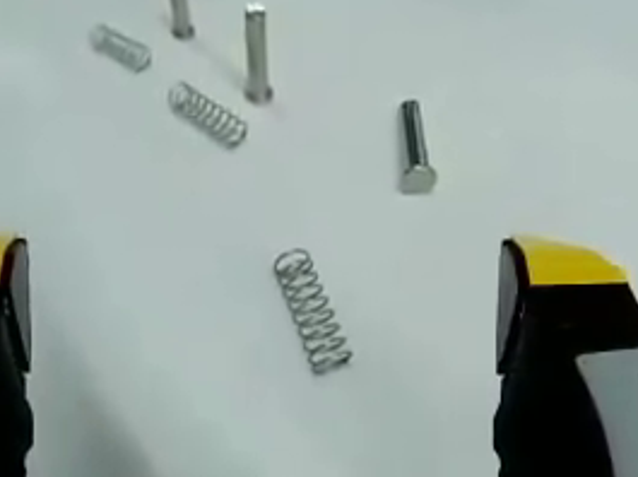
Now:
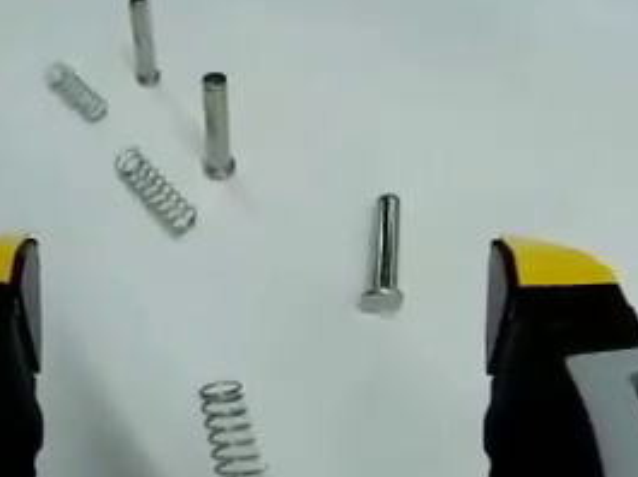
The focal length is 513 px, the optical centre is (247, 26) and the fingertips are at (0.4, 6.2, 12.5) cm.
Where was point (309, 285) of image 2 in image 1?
[352, 176]
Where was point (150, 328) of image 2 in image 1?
[217, 224]
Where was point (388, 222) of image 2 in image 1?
[414, 122]
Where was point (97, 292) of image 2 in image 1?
[159, 204]
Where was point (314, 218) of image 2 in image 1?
[347, 125]
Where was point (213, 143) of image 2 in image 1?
[253, 74]
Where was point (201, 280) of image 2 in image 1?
[255, 182]
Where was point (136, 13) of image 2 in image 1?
out of view
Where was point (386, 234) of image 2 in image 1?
[413, 132]
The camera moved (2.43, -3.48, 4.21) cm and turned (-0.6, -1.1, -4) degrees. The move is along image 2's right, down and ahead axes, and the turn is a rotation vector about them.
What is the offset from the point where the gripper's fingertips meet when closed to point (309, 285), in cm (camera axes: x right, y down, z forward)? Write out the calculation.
Match in image 1: (352, 176)
Lens distortion: too large to triangulate
Depth by eye ≈ 19.4 cm
Right of the camera ≈ 2.6 cm
Down from the camera ≈ 10.8 cm
Offset = (right, down, depth) - fingertips = (2.6, 10.8, 19.4) - (0.4, 6.2, 12.5) = (2.2, 4.6, 6.9) cm
Would closing now pinch that exact spot? no
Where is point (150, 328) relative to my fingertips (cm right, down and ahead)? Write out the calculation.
Match in image 1: (217, 224)
Lens distortion: too large to triangulate
Depth by eye ≈ 17.6 cm
Right of the camera ≈ -3.9 cm
Down from the camera ≈ 12.0 cm
Offset = (right, down, depth) - fingertips = (-3.9, 12.0, 17.6) - (0.4, 6.2, 12.5) = (-4.3, 5.8, 5.1) cm
Would closing now pinch that exact spot? no
